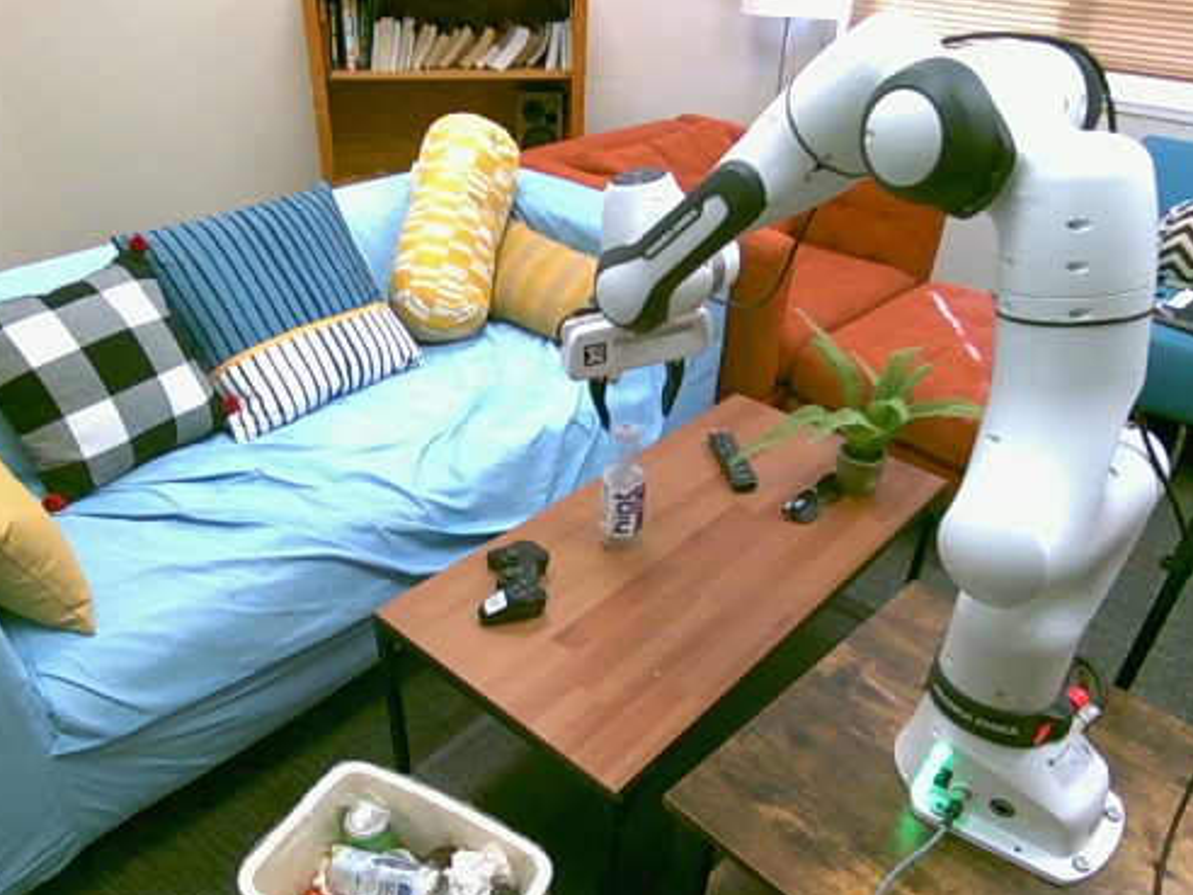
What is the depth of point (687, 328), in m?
1.245
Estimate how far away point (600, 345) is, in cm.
122.0
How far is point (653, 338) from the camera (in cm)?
123.8
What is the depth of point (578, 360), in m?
1.220
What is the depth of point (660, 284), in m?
0.994
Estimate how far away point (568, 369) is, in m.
1.227
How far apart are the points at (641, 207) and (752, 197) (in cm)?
22.4
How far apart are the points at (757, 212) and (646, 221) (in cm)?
22.3
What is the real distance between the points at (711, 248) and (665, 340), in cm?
31.0
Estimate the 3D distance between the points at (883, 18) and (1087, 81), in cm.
16.4
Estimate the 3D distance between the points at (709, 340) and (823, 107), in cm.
46.8
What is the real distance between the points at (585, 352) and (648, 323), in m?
0.189
